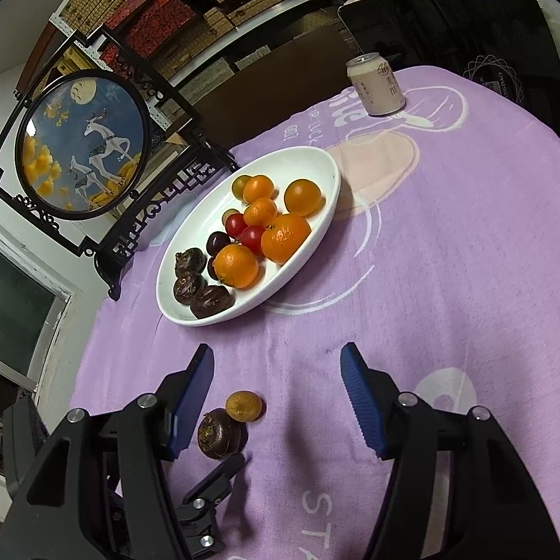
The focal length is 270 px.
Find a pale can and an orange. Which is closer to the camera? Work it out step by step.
Pale can: at (369, 73), depth ≈ 25.5 cm
Orange: at (288, 230), depth ≈ 21.0 cm
Comparison: 21.0 < 25.5
Closer to the camera: orange
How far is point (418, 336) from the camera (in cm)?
14.3
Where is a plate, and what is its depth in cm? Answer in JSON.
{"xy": [300, 162], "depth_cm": 30.4}
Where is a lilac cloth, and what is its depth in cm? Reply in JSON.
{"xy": [472, 271], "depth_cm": 14.0}
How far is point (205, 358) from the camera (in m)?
0.106
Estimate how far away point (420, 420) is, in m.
0.064
